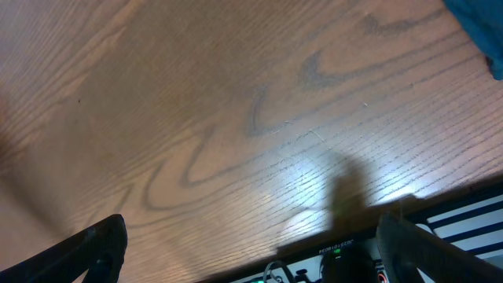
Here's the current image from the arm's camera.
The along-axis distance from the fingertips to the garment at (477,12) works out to 0.168 m.
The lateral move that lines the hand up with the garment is 0.191 m to the right.
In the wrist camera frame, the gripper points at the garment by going up.
